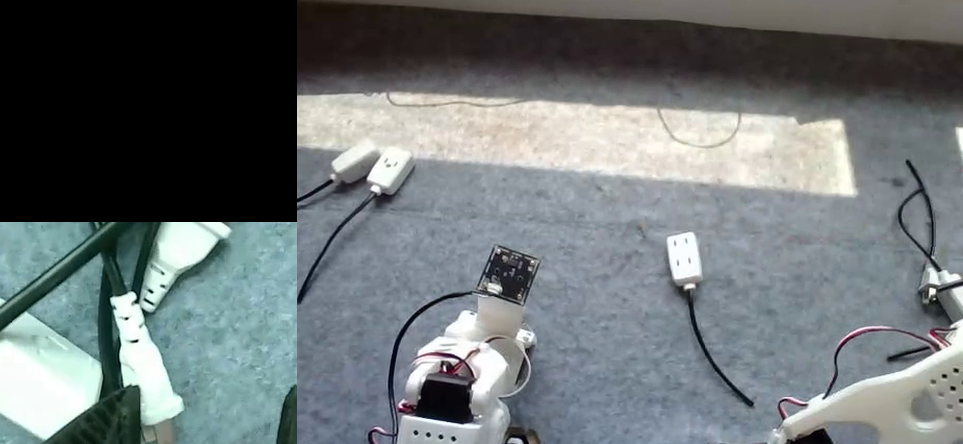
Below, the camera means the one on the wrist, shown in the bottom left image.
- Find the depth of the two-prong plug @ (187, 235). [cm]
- About 14.2 cm
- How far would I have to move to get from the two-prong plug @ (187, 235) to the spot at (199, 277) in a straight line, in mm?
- About 22 mm
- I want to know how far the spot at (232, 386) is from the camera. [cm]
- About 17.2 cm
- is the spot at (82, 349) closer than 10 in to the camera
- Yes
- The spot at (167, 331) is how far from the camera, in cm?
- About 16.4 cm
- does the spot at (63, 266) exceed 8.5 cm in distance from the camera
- Yes
